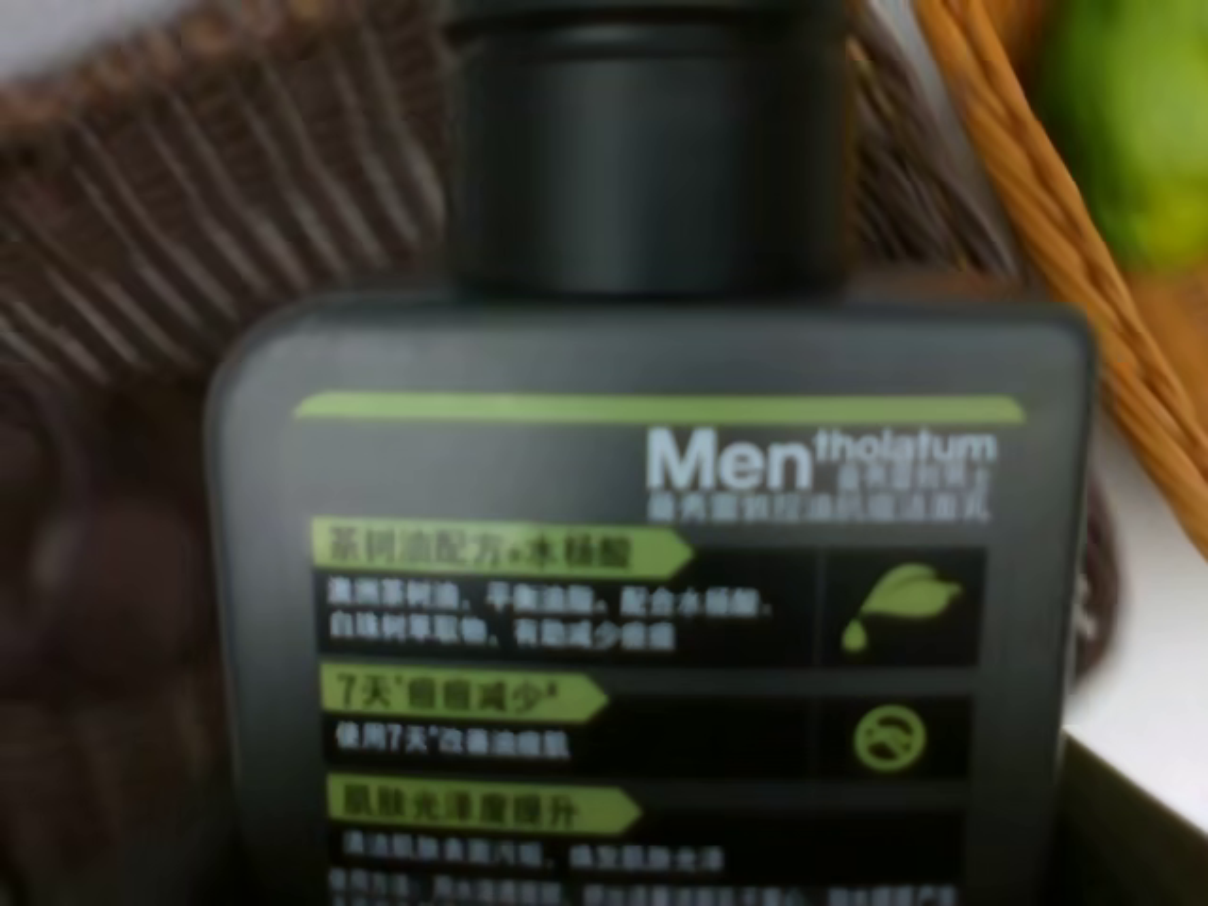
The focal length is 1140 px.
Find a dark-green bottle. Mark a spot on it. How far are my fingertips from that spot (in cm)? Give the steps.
Where the fingertips would meet: at (643, 737), depth ≈ 12.4 cm
Dark-green bottle: at (652, 565), depth ≈ 7.4 cm
Forward = object depth − fingertip depth = 7.4 − 12.4 = -5.0 cm
Right of the fingertips ≈ -0.1 cm
Down from the fingertips ≈ -2.3 cm
Total distance = √(forward² + right² + down²) = √((-5.0)² + (-0.1)² + (-2.3)²) = 5.5 cm
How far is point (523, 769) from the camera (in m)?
0.077
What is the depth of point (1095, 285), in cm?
24.1
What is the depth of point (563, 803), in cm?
7.7
